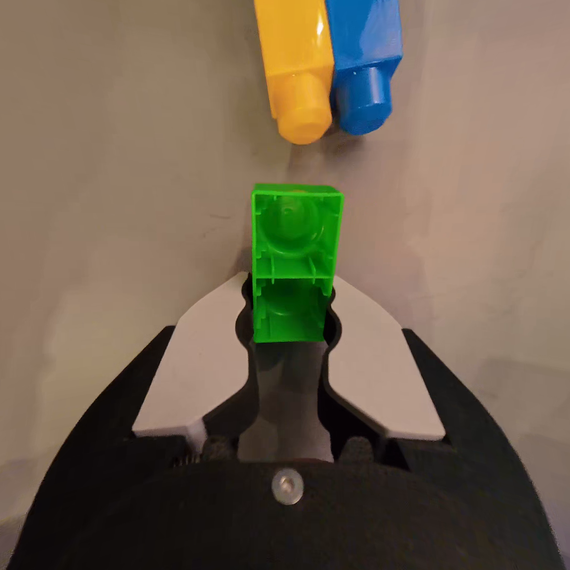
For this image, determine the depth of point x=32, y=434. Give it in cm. Roughly 14.6 cm
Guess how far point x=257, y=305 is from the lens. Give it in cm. Roughly 11.7 cm
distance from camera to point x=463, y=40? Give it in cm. Roughly 16.9 cm
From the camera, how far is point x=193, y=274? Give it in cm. Roughly 15.6 cm
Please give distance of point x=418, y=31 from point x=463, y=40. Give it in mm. Roughly 27 mm
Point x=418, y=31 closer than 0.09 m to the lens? No
